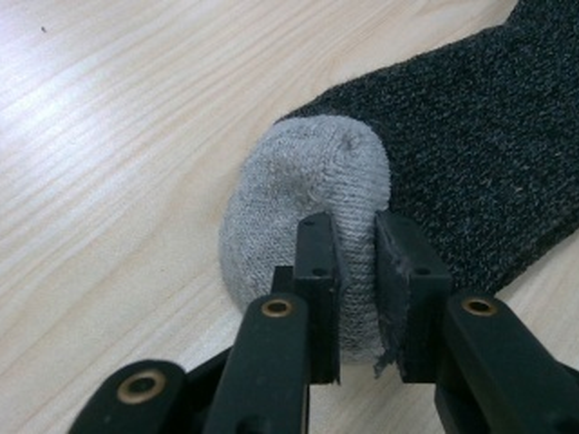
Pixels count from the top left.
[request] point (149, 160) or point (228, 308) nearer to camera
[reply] Point (228, 308).
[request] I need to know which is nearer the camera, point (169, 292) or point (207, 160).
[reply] Point (169, 292).
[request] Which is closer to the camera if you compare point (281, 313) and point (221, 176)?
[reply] Point (281, 313).
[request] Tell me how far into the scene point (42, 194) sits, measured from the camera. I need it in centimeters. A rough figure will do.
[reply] 17 centimetres.
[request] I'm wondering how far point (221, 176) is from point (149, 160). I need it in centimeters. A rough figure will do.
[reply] 3 centimetres.
